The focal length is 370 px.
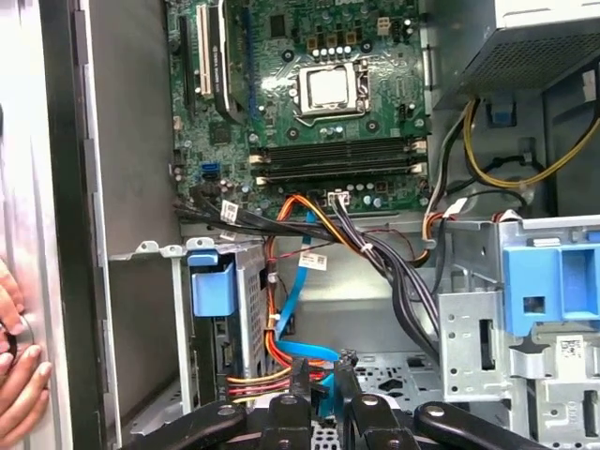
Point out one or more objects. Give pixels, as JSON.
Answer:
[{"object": "light-blue SATA cable", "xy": [291, 301]}]

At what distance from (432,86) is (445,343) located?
0.248m

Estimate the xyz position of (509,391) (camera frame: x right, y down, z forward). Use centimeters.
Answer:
(11.5, 8.8, 20.1)

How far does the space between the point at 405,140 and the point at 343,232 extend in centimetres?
10.7

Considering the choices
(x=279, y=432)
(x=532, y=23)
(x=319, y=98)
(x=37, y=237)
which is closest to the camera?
(x=279, y=432)

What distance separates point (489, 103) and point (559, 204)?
4.28 inches

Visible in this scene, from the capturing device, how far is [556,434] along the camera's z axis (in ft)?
0.654

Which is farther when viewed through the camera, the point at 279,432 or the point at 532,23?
the point at 532,23

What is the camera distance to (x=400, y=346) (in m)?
0.368

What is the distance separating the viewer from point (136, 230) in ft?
0.982

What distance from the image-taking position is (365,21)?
345 millimetres

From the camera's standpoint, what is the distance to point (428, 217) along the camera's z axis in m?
0.329

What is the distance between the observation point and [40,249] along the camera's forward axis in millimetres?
412

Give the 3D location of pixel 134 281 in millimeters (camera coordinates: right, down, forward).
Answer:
(-129, 40, 290)

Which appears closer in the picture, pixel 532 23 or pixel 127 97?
pixel 532 23

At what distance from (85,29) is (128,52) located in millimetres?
92

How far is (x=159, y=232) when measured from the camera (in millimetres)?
337

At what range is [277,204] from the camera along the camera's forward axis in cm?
35.9
